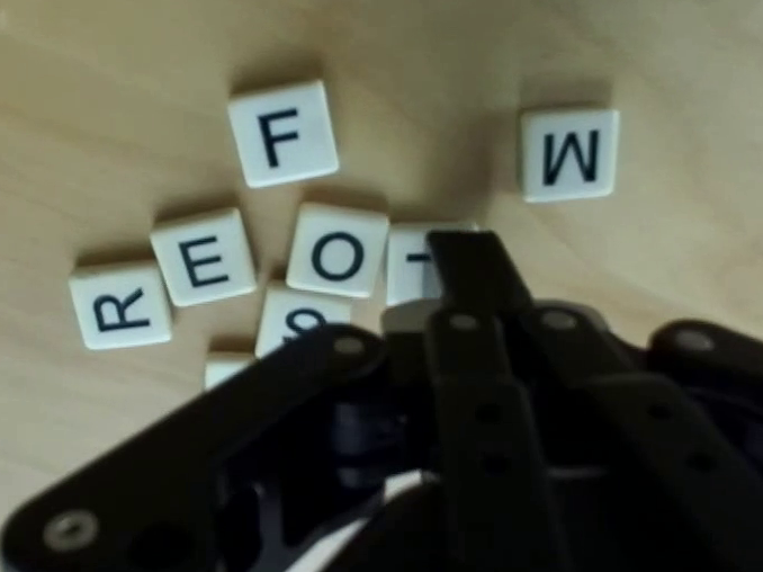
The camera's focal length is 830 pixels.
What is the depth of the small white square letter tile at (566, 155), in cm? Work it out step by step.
Actual span ~ 1.9 cm
Endpoints: (521, 155), (617, 155)
Apparent span = 617 - 521 = 96 px
Depth = focal length * actual span / apparent span = 830 * 1.9 / 96 = 16.4 cm
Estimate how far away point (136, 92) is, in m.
0.159
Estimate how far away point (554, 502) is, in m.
0.082
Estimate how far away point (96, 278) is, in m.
0.172
